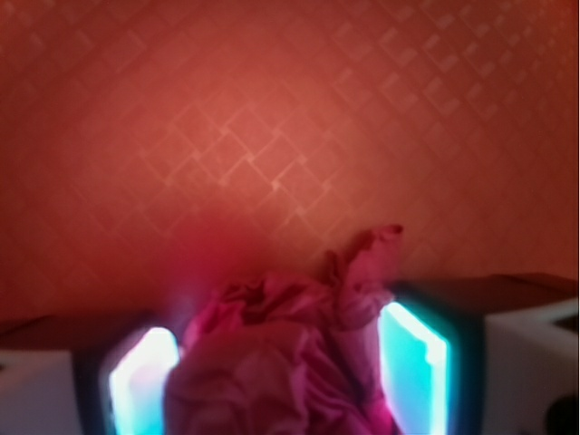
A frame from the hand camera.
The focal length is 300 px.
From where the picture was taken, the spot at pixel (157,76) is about 6.6 cm away.
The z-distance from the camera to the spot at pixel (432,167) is 7.5 cm.
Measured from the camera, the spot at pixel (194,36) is 6.7 cm away.
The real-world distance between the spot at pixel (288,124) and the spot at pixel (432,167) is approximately 3.8 cm.
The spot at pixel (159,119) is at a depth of 6.6 cm.
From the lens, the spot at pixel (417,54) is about 7.4 cm away.
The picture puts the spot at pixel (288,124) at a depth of 7.0 cm.
